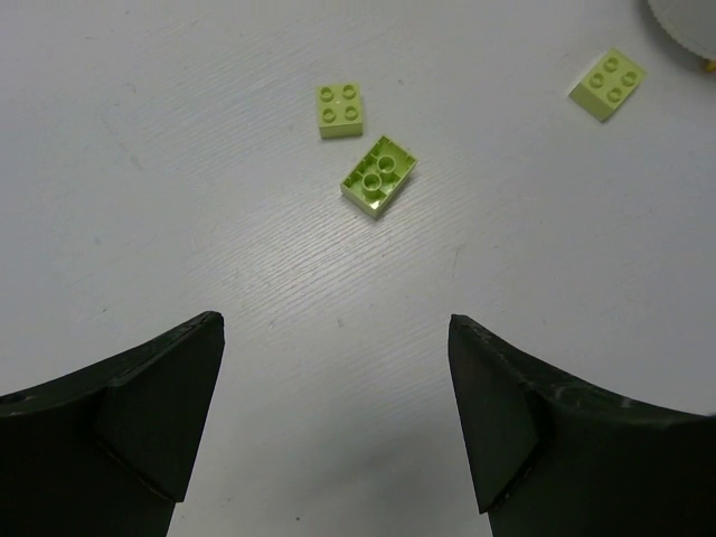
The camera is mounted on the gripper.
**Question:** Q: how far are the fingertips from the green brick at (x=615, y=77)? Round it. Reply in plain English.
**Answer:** The separation between the fingertips and the green brick at (x=615, y=77) measures 30 cm.

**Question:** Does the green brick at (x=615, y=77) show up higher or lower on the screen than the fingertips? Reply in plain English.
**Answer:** In the photo, the green brick at (x=615, y=77) appears higher than the fingertips.

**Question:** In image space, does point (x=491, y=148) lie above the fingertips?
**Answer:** Yes.

